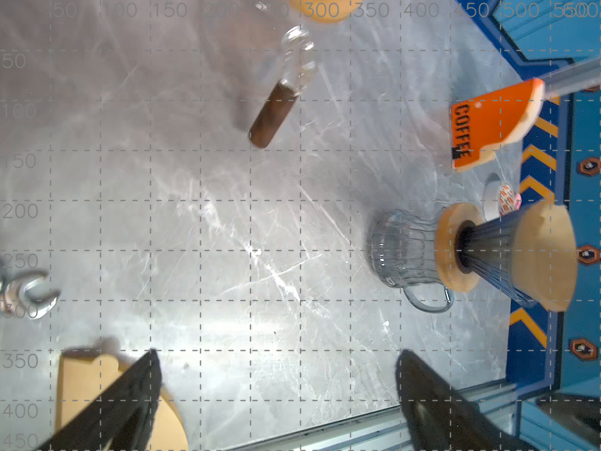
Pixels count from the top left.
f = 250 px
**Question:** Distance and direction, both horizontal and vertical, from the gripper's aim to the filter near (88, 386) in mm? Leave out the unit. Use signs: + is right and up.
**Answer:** -152, -116

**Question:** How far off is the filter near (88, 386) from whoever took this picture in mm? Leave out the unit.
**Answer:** 204

